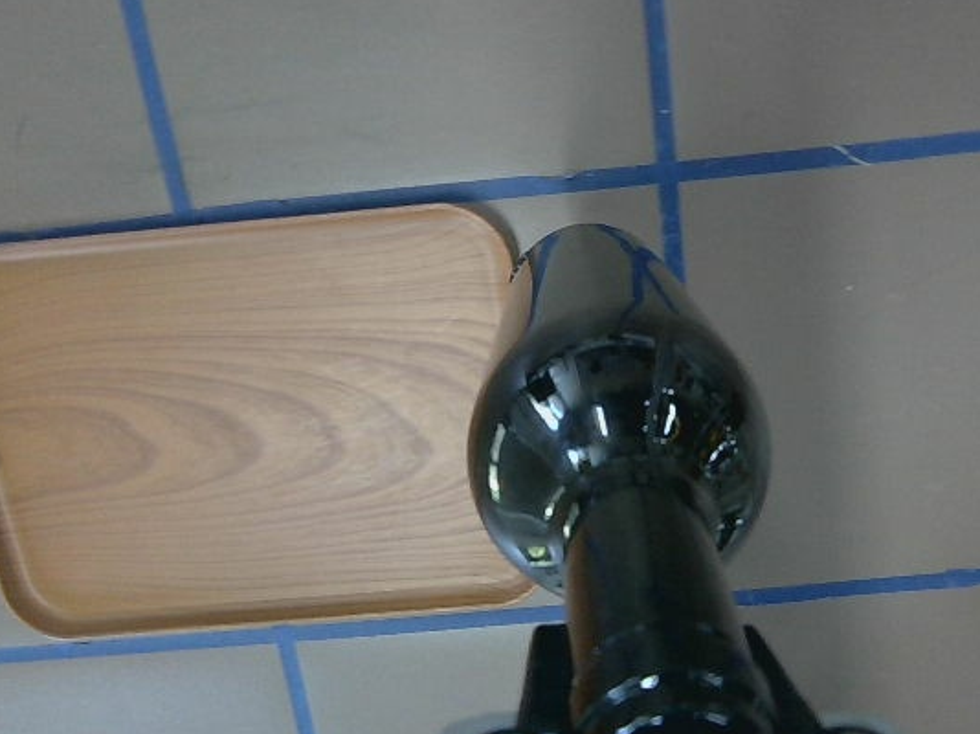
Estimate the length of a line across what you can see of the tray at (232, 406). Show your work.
Real size ≈ 22.9 cm
Edge pixels: (236, 224), (265, 621)
Size in the image = √((265 - 236)² + (621 - 224)²) = 398 px
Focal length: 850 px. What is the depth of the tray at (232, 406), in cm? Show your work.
Depth = focal length × real size / size in the image = 850 × 22.9 / 398 = 48.9 cm
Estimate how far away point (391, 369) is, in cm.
45.3
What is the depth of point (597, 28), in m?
0.41
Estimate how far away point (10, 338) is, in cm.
44.9
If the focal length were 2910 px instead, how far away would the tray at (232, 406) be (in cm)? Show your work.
Depth = focal length × real size / size in the image = 2910 × 22.9 / 398 = 167.4 cm
